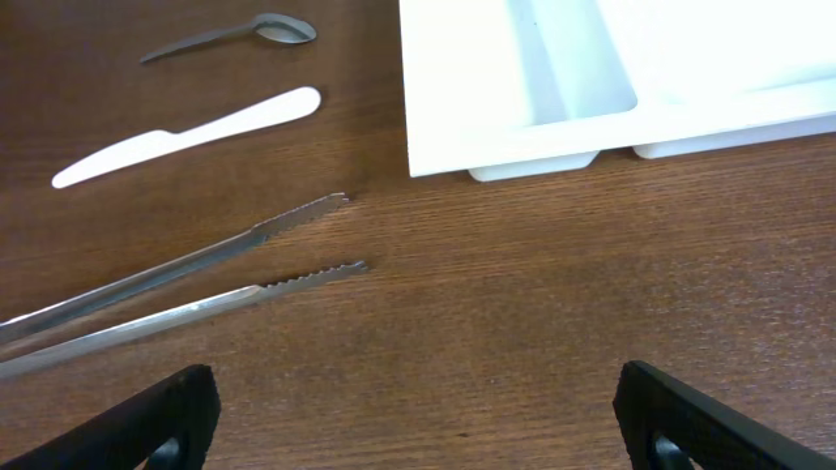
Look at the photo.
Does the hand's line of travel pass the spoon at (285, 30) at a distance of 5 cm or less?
no

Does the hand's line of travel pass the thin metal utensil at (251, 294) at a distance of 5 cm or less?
no

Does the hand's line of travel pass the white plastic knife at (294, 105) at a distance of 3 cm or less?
no

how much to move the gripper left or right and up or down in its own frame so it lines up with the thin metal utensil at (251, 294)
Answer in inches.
left by 3.2 in; down by 1.7 in

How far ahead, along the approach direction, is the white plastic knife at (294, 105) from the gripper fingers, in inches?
roughly 7.6 in

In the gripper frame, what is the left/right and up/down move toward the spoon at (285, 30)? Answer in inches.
left by 3.6 in; up by 2.8 in

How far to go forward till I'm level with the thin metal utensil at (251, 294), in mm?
roughly 99 mm

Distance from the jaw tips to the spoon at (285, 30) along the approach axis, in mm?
roughly 250 mm

